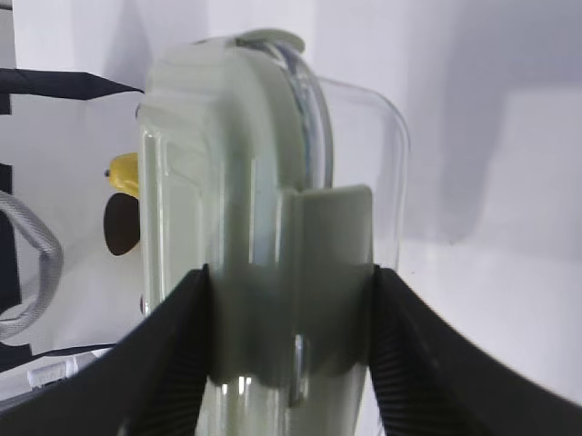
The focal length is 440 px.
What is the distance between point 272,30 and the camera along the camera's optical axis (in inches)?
11.16

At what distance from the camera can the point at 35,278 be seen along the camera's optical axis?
13.14 inches

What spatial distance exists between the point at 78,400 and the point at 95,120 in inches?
13.90

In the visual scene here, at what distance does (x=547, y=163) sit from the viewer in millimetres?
178

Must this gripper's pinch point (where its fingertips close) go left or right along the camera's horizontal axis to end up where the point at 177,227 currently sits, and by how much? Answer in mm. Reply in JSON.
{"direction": "left", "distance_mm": 35}

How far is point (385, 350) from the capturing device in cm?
9.7

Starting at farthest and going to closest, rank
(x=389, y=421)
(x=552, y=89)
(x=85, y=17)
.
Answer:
(x=85, y=17), (x=552, y=89), (x=389, y=421)

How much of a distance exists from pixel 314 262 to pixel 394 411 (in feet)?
0.112

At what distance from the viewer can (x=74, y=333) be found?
36.7 centimetres

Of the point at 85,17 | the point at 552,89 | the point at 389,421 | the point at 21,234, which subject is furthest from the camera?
the point at 85,17

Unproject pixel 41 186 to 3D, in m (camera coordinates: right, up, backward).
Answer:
(-0.187, 0.011, -0.335)

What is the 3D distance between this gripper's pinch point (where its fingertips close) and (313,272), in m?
0.028

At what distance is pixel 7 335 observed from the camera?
334 millimetres

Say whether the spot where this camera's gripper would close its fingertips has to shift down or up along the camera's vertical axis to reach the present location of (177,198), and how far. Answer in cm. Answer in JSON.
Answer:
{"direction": "up", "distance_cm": 2.6}

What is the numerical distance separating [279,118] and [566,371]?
0.168 metres

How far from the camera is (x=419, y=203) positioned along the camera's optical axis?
0.221m

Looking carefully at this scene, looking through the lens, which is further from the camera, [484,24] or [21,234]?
[21,234]

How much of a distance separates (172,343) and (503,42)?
0.175m

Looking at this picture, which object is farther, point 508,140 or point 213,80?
point 508,140

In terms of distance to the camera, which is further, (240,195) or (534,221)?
(534,221)

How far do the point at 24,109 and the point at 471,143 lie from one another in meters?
0.319

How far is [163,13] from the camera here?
38.9cm

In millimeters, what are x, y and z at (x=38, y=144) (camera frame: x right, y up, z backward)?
(-193, 43, -341)

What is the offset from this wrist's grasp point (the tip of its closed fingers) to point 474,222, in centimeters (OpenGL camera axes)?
(8.3, 1.6, -8.1)

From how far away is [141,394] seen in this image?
0.065m

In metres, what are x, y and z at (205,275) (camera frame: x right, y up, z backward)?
(-0.021, -0.018, -0.110)

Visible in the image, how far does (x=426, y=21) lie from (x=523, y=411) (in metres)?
0.188
